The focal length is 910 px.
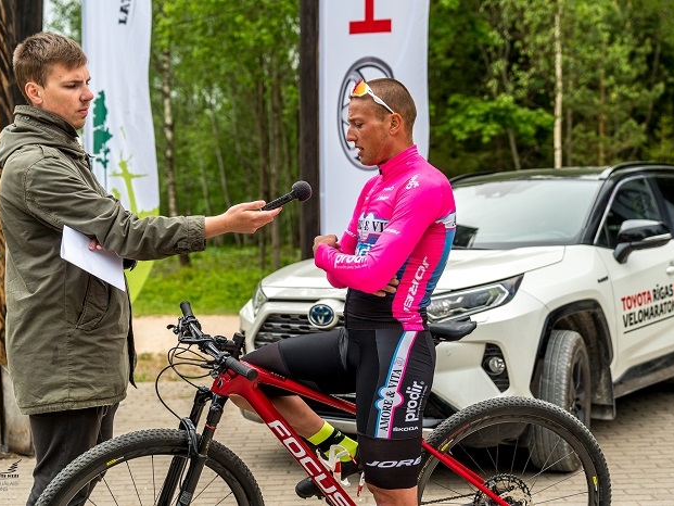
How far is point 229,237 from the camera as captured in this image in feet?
182

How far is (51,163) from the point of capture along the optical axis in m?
2.98

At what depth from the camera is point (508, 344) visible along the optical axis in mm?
4956

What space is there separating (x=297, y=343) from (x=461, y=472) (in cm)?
83

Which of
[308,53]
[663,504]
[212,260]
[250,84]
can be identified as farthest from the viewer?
[212,260]

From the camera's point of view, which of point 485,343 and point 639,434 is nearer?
point 485,343

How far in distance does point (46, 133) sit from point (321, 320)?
2.40 m

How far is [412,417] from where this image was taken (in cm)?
327

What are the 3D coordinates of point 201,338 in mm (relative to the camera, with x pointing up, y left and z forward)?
(-295, 469, 3151)

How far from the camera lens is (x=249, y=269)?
25.4 metres

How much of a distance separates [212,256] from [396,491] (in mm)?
28354

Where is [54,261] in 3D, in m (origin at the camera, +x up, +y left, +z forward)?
(-0.03, 0.94, 3.03)

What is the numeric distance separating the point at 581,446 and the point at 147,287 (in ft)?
59.3

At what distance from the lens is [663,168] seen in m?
7.18

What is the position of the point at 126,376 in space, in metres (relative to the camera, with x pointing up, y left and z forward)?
(-0.44, 0.75, 3.24)

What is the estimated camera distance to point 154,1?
1010 inches

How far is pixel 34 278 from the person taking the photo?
303 centimetres

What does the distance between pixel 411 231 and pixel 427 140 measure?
172 inches

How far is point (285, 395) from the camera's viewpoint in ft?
11.2

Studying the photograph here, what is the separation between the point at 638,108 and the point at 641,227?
3687 centimetres

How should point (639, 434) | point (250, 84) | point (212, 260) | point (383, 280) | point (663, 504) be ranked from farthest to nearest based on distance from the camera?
point (212, 260)
point (250, 84)
point (639, 434)
point (663, 504)
point (383, 280)

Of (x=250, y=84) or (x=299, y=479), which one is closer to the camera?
(x=299, y=479)

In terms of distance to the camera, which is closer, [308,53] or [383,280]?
[383,280]
